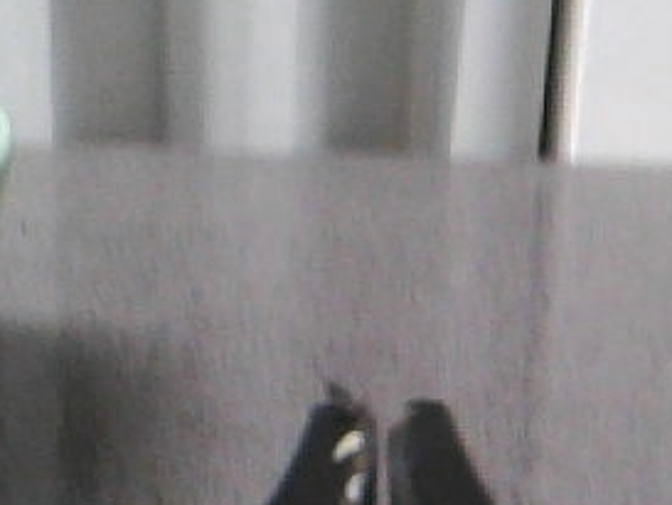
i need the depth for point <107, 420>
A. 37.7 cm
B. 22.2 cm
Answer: A
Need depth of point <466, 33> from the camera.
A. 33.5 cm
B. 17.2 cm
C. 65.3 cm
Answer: C
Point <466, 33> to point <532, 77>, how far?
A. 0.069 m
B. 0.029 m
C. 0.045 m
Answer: C
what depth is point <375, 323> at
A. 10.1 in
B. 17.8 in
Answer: B
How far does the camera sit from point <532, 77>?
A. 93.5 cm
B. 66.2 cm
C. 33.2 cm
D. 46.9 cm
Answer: B
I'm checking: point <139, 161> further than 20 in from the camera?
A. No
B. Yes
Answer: B
